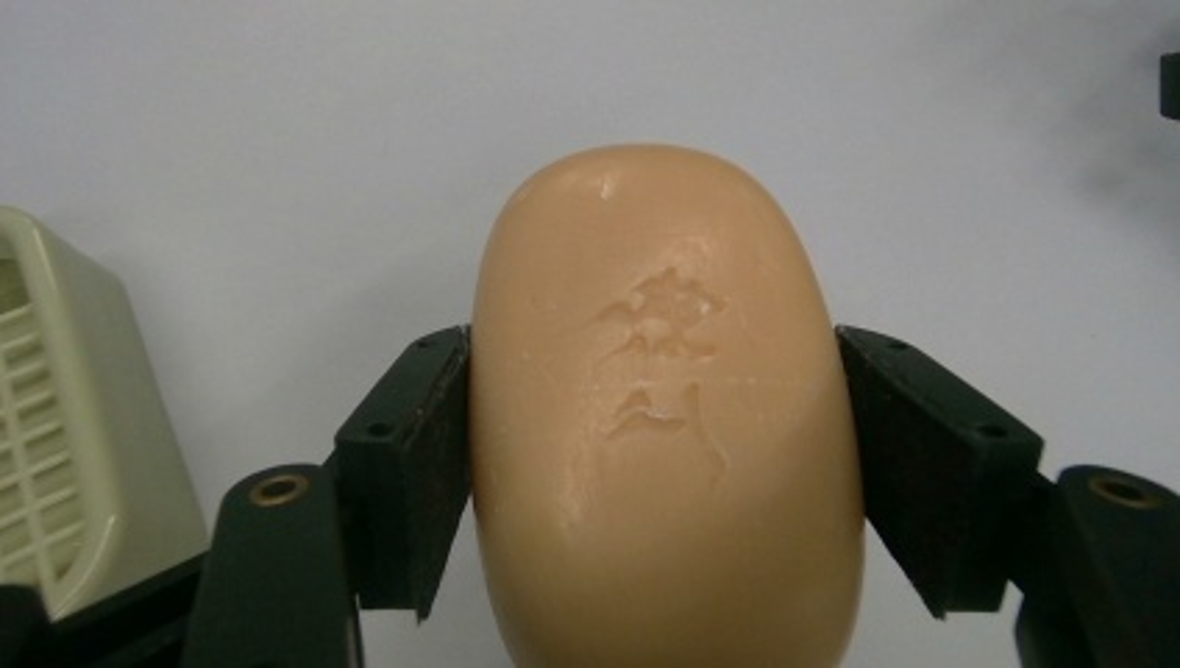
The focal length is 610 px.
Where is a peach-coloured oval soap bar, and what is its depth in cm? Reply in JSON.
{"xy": [666, 449], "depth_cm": 7.4}
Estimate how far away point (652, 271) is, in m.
0.082
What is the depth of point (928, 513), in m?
0.073
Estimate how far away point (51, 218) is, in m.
0.200
